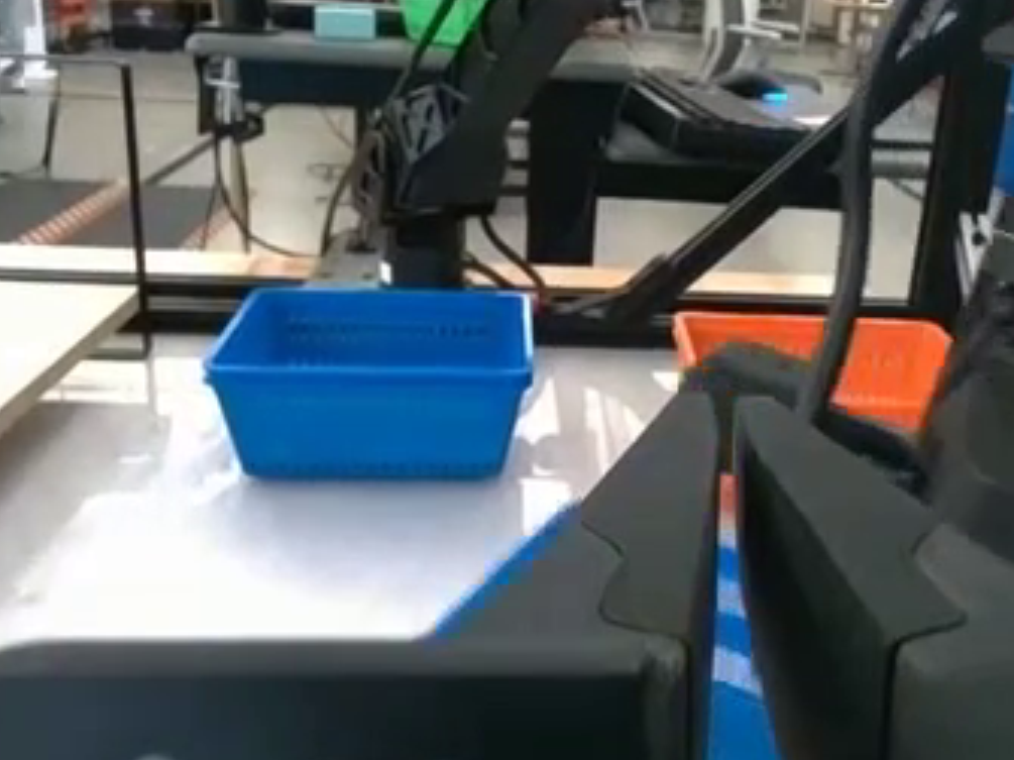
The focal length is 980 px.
the blue basket at (370, 380) depth - 44.7 cm
the blue basket at (370, 380) physical width - 14.3 cm
sensor-to-orange basket at (894, 361) distance - 57.3 cm
